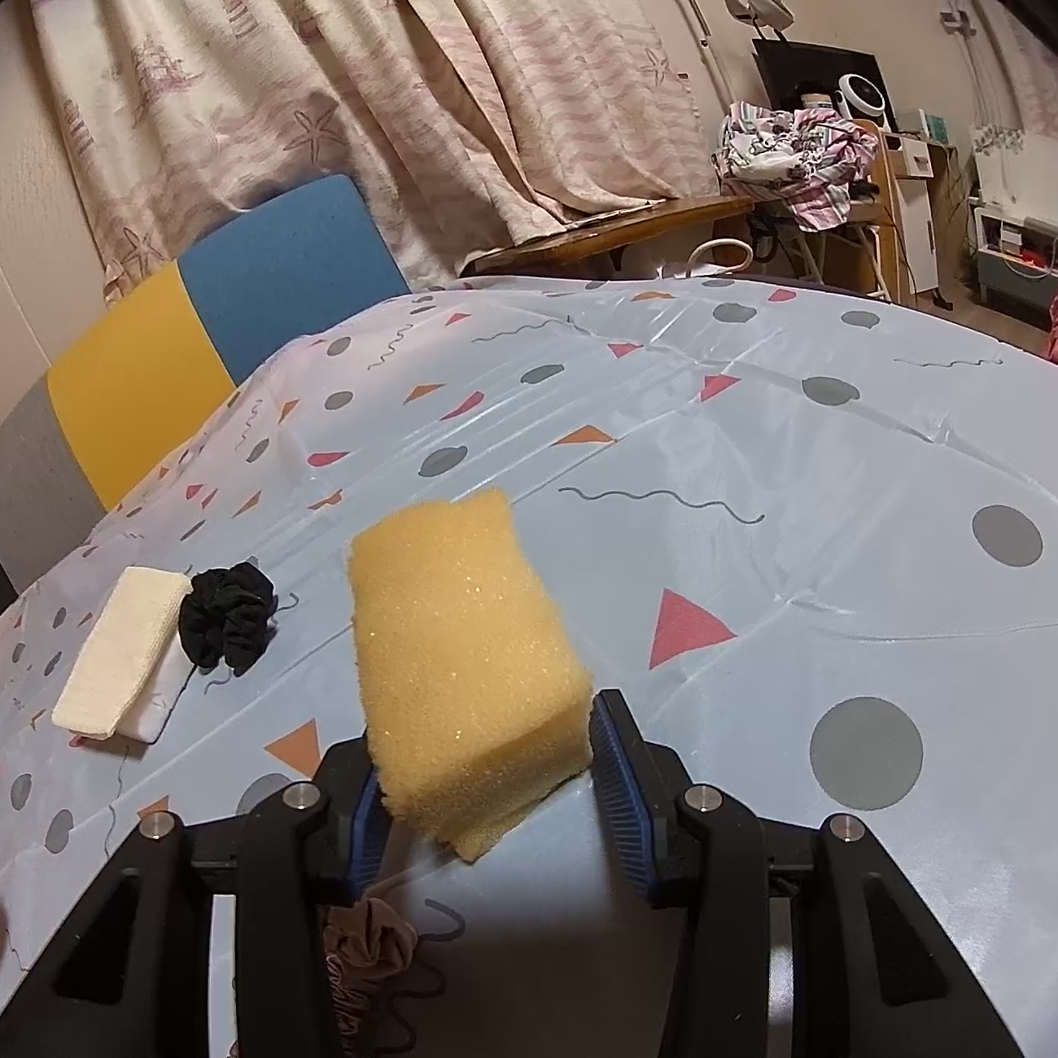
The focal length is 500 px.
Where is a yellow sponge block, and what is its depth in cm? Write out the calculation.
Pixel: (463, 643)
Edge pixels: (361, 702), (576, 654)
Span in the image = sqrt((576 - 361)**2 + (702 - 654)**2) = 220 px
True span ~ 4.4 cm
Distance from the camera = focal length * true span / span in the image = 500 * 4.4 / 220 = 10.0 cm
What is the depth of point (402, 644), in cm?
9.9
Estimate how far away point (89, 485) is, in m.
0.753
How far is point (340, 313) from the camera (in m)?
0.812
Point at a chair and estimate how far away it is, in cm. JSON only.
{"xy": [220, 325], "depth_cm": 74.5}
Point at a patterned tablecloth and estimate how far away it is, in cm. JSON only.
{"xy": [830, 487], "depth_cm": 15.7}
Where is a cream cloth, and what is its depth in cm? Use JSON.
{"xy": [121, 651], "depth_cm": 20.6}
